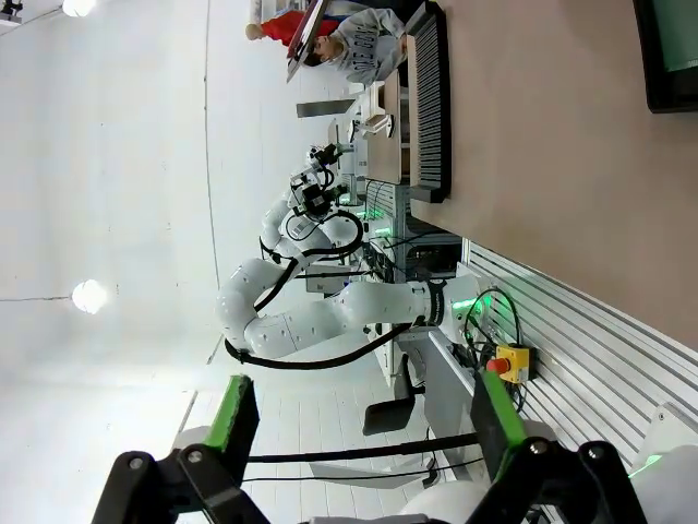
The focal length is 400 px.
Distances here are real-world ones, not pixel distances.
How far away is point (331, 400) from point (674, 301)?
4095 mm

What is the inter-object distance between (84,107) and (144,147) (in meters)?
1.151

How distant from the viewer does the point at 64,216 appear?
15.165ft

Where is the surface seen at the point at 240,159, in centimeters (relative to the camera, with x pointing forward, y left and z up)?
(508.6, 150.0, 150.8)

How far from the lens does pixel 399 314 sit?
1.023m

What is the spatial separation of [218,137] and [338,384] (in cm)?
356.8

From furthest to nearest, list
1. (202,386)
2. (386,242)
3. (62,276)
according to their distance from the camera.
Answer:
(62,276) → (202,386) → (386,242)

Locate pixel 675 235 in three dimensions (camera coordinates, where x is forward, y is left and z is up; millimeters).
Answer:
(274, -301, 33)

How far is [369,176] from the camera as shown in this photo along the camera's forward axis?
8.910 ft

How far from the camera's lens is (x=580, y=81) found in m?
0.380

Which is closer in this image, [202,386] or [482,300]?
[482,300]

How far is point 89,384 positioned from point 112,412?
0.781 metres

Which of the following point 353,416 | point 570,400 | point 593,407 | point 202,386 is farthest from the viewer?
point 202,386

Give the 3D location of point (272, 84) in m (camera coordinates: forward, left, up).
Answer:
(4.818, 1.052, 2.498)

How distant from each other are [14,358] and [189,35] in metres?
5.079

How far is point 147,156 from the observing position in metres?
4.744

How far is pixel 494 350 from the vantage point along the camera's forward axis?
940 mm

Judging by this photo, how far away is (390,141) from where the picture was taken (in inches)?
80.62

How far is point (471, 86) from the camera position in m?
0.685

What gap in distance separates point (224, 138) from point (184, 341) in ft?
9.651

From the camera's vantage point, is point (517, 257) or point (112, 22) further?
point (112, 22)

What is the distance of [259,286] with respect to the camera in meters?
1.115

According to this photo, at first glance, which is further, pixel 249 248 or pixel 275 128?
pixel 249 248
